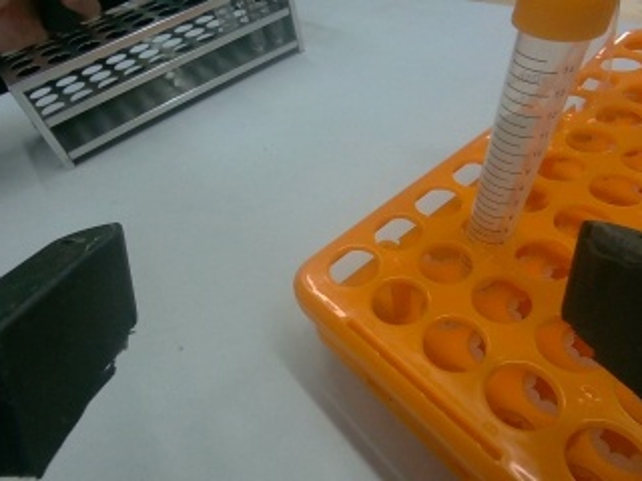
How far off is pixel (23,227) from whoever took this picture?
About 30.4 centimeters.
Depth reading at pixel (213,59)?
About 38.9 centimeters.
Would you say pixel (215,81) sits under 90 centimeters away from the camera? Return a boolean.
True
